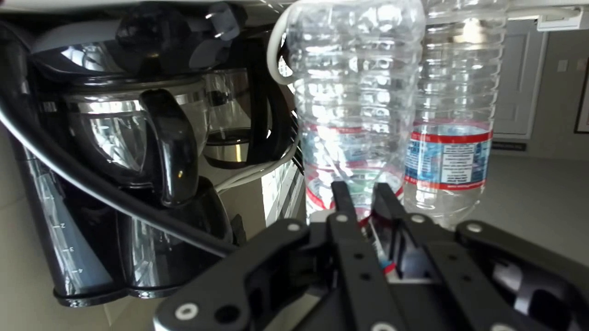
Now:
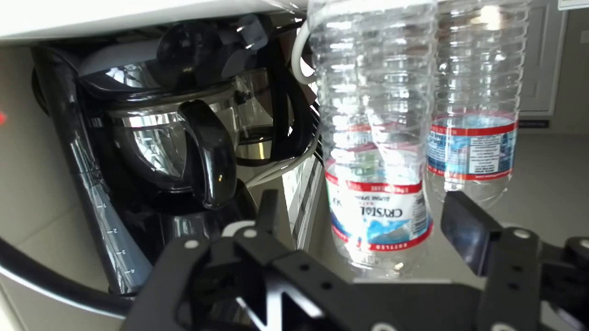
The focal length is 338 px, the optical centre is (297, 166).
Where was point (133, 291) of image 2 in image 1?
[81, 293]
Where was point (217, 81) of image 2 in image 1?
[186, 71]
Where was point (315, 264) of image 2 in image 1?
on the gripper
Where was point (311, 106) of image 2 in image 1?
[292, 112]
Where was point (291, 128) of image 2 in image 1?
[269, 132]
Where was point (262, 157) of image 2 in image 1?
[238, 160]
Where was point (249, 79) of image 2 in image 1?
[229, 79]
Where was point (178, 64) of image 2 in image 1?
[141, 48]
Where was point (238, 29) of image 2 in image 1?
[207, 16]
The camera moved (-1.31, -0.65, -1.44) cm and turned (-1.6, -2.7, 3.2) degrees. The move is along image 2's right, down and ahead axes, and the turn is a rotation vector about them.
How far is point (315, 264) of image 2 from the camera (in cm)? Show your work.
Match in image 1: it moves with the camera, so can't triangulate
Depth by eye ≈ 9.3 cm
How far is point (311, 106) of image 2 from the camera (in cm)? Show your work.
Match in image 1: (292, 112)
Lens distortion: small
Without the rotation = (292, 112) rotated by (1.6, 2.7, -3.2) degrees = (305, 102)
Disparity in x = 305 - 311 = -6 px, too small to triangulate
Depth by eye ≈ 55.2 cm
